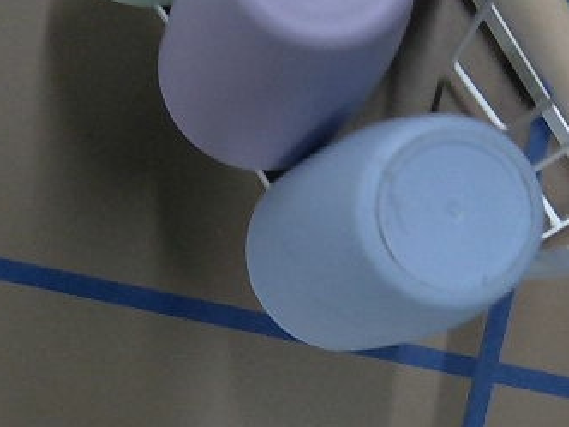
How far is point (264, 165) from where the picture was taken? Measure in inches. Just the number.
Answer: 10.3
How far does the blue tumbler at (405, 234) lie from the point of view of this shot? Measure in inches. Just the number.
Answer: 7.8
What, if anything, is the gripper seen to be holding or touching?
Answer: No gripper fingers are visible, and nothing can be seen being held.
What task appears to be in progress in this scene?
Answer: Cups appear to be being placed on or removed from a wire rack.
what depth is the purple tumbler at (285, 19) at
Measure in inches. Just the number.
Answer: 8.0
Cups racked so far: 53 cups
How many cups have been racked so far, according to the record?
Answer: 53 cups
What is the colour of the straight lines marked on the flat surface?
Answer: Dark blue
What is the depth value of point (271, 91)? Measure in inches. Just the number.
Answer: 8.7
